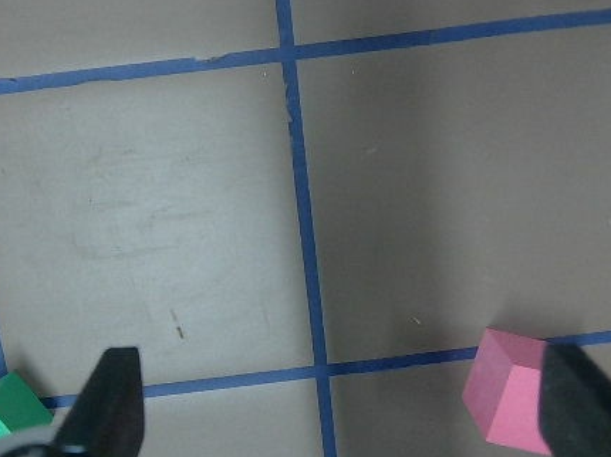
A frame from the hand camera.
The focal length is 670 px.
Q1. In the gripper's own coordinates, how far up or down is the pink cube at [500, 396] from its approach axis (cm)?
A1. It's 15.3 centimetres down in the gripper's frame.

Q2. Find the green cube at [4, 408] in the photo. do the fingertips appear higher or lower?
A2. In the photo, the fingertips appear higher than the green cube at [4, 408].

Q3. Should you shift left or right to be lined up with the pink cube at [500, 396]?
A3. Right, I think.

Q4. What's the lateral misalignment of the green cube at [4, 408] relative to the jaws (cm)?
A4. It's 21.9 centimetres left.

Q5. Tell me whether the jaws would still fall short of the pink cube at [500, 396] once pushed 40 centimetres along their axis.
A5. no

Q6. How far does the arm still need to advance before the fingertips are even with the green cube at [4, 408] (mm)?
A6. Roughly 271 millimetres.

